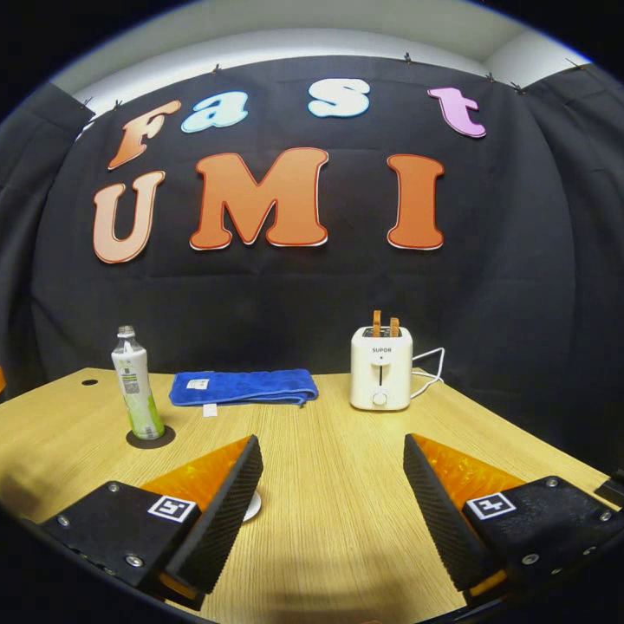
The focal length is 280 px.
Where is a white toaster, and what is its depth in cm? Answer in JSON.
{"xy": [379, 356], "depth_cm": 54.6}
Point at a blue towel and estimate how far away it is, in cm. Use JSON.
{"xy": [278, 386], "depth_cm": 64.1}
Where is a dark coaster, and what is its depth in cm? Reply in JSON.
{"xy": [136, 440], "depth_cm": 35.5}
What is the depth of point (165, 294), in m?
0.71
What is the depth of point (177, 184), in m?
0.65
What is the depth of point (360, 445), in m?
0.42
